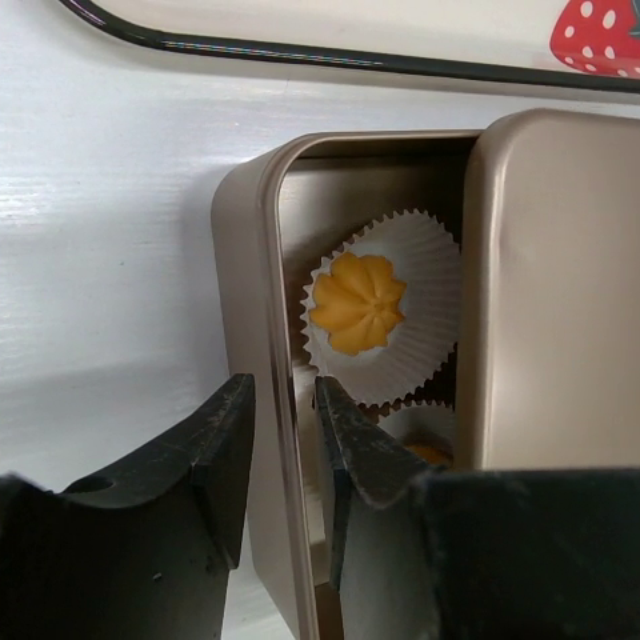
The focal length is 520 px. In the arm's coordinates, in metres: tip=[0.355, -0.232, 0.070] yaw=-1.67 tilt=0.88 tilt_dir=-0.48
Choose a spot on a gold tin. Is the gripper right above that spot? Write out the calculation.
Gold tin: at (258, 254)
Spot straight below the gripper: (274, 379)
Gap right in the picture ≈ -0.004 m
Gap up in the picture ≈ 0.038 m
Picture right, in the arm's axes = (cos(yaw), sin(yaw)) = (cos(-1.67), sin(-1.67)) = (-0.099, -0.995)
Picture up, in the arm's axes = (-sin(yaw), cos(yaw)) = (0.995, -0.099)
Move = gap right × picture right + gap up × picture up = -0.004 × (-0.099, -0.995) + 0.038 × (0.995, -0.099) = (0.038, 0.000) m
Target = tip + move = (0.355, -0.232) + (0.038, 0.000) = (0.393, -0.232) m
Distance to move = √(0.038² + 0.000²) = 0.038 m
Lined up (within 0.02 m)? 0.038 ≥ 0.02, so no
